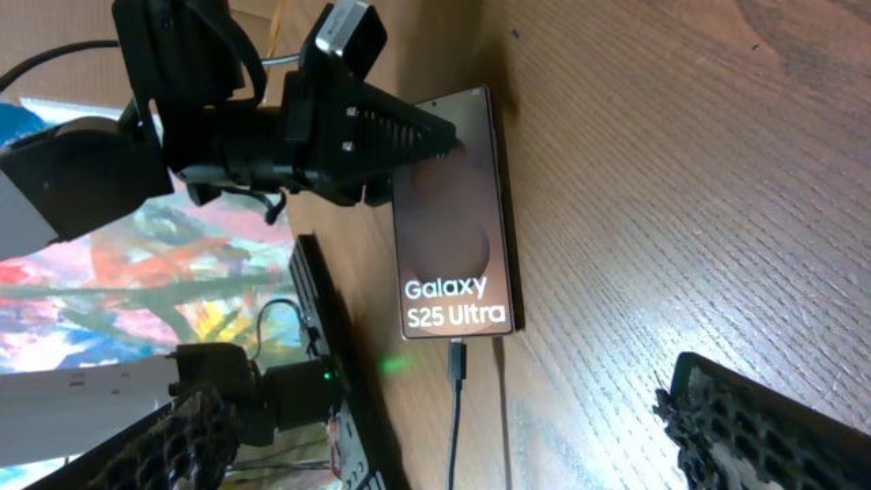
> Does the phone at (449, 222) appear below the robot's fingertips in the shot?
No.
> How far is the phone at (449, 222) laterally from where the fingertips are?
11 millimeters right.
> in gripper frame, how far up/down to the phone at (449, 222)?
38 millimeters down.
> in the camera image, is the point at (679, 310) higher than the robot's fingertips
Yes.
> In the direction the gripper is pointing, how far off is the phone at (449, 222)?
200 millimeters.
